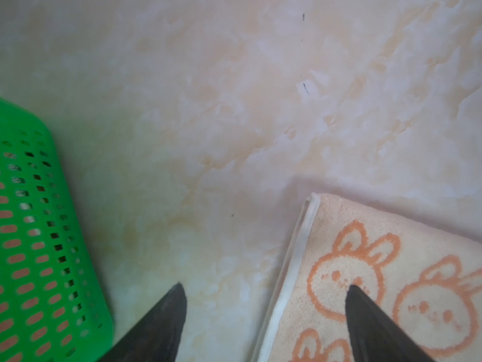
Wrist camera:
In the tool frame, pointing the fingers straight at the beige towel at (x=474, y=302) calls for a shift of 14.0cm right and 3.9cm down.
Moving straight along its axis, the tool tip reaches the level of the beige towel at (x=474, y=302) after 2.3cm.
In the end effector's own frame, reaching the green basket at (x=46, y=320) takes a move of 11.2cm left, 2.0cm down and 0.4cm forward.
